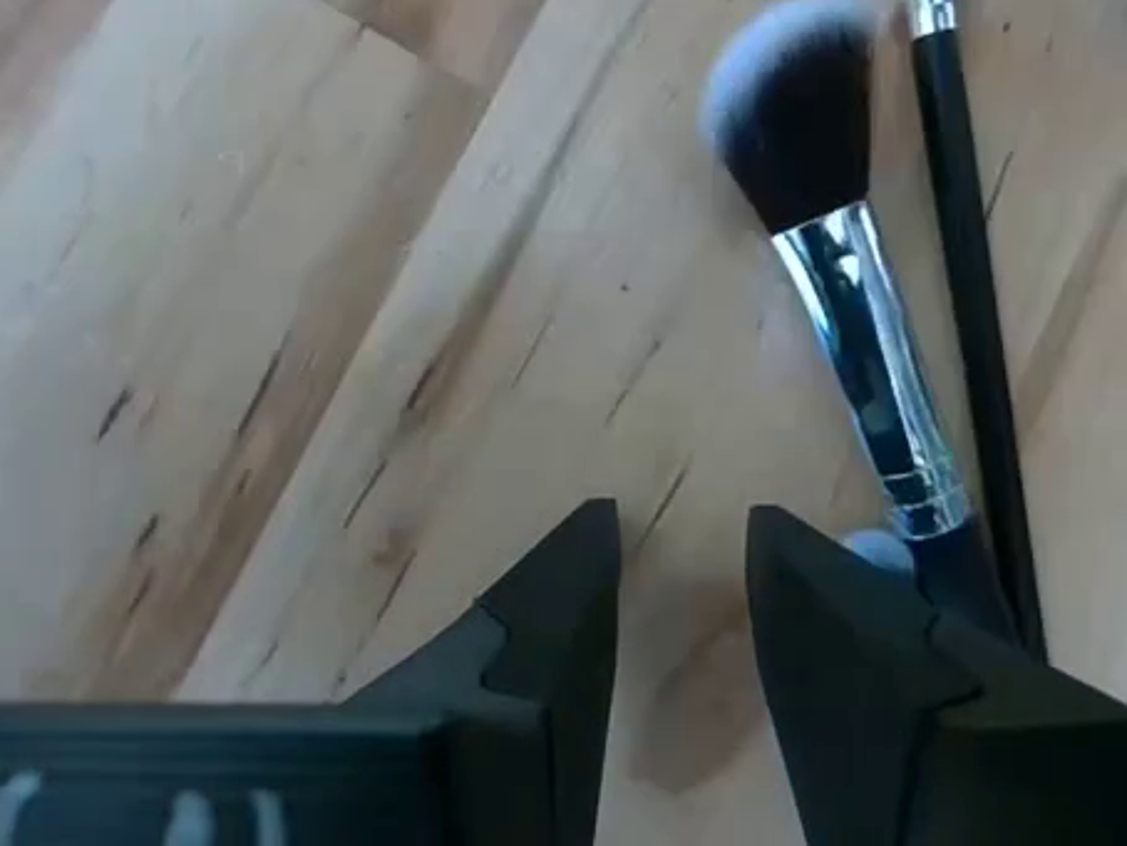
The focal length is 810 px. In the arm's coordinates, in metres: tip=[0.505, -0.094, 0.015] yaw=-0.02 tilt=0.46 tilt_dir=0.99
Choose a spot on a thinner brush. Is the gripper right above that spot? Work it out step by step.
Thinner brush: pixel (964, 326)
Spot straight below the gripper: (696, 548)
Gap right in the image ≈ 0.029 m
Gap up in the image ≈ 0.029 m
Image right, in the arm's axes = (cos(yaw), sin(yaw)) = (cos(-0.02), sin(-0.02)) = (1.000, -0.020)
Image up, in the arm's axes = (-sin(yaw), cos(yaw)) = (0.020, 1.000)
Move = gap right · image right + gap up · image up = 0.029 · (1.000, -0.020) + 0.029 · (0.020, 1.000) = (0.030, 0.028) m
New position = tip + move = (0.505, -0.094) + (0.030, 0.028) = (0.535, -0.066) m
Length of the move = √(0.030² + 0.028²) = 0.041 m
Lined up (within 0.02 m)? 0.041 ≥ 0.02, so no
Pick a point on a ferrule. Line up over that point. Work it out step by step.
Ferrule: pixel (912, 489)
Spot straight below the gripper: (696, 548)
Gap right in the image ≈ 0.023 m
Gap up in the image ≈ 0.008 m
Image right, in the arm's axes = (cos(yaw), sin(yaw)) = (cos(-0.02), sin(-0.02)) = (1.000, -0.020)
Image up, in the arm's axes = (-sin(yaw), cos(yaw)) = (0.020, 1.000)
Move = gap right · image right + gap up · image up = 0.023 · (1.000, -0.020) + 0.008 · (0.020, 1.000) = (0.023, 0.008) m
New position = tip + move = (0.505, -0.094) + (0.023, 0.008) = (0.528, -0.086) m
Length of the move = √(0.023² + 0.008²) = 0.024 m
Already lined up (within 0.02 m)? 0.024 ≥ 0.02, so no
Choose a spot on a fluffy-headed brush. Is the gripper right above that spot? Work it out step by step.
Fluffy-headed brush: pixel (830, 227)
Spot straight below the gripper: (696, 548)
Gap right in the image ≈ 0.010 m
Gap up in the image ≈ 0.039 m
Image right, in the arm's axes = (cos(yaw), sin(yaw)) = (cos(-0.02), sin(-0.02)) = (1.000, -0.020)
Image up, in the arm's axes = (-sin(yaw), cos(yaw)) = (0.020, 1.000)
Move = gap right · image right + gap up · image up = 0.010 · (1.000, -0.020) + 0.039 · (0.020, 1.000) = (0.011, 0.039) m
New position = tip + move = (0.505, -0.094) + (0.011, 0.039) = (0.516, -0.055) m
Length of the move = √(0.011² + 0.039²) = 0.041 m
Lined up (within 0.02 m)? 0.041 ≥ 0.02, so no
